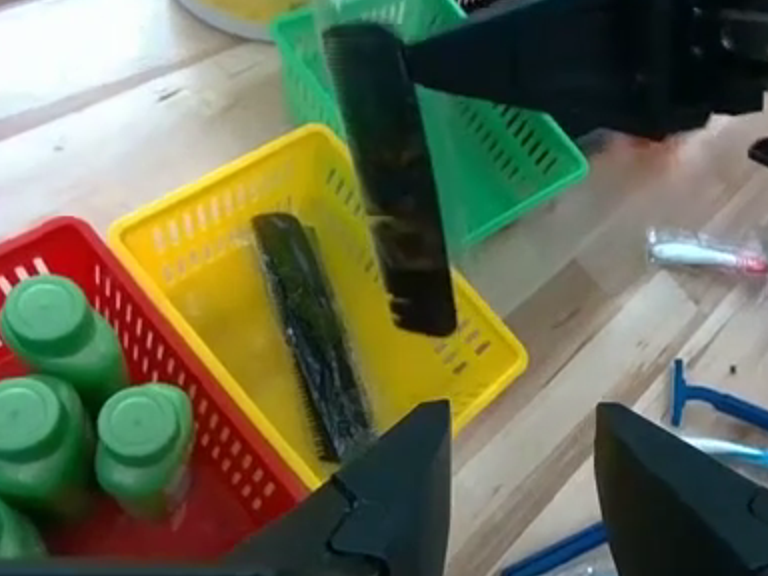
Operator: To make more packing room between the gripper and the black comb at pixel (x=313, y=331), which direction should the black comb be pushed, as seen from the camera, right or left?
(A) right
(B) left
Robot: B
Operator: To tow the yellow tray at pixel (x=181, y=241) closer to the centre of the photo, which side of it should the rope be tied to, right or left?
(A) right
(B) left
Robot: A
